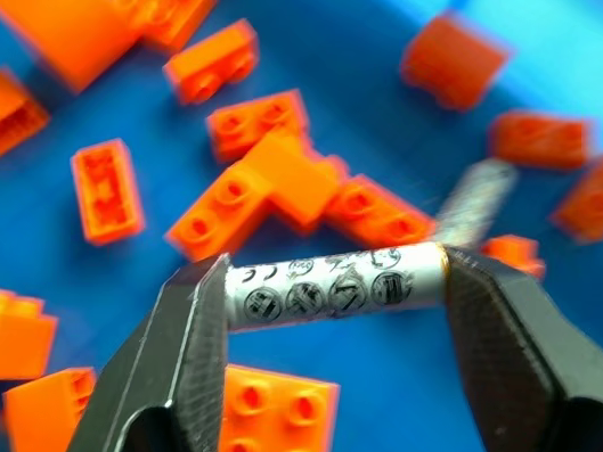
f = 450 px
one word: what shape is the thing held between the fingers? Cylinder
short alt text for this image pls Gripper holding a printed cylinder above orange bricks
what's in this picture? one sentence Two dark gripper fingers hold a silvery-white cylinder printed with black symbols, with orange toy bricks scattered on a blue surface below.
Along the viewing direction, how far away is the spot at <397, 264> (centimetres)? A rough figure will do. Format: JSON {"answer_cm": 10}
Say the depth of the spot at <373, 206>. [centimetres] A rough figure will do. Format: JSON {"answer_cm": 15}
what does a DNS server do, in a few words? Translates domain names into IP addresses
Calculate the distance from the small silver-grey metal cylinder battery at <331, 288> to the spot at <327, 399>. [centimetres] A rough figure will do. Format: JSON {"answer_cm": 5}
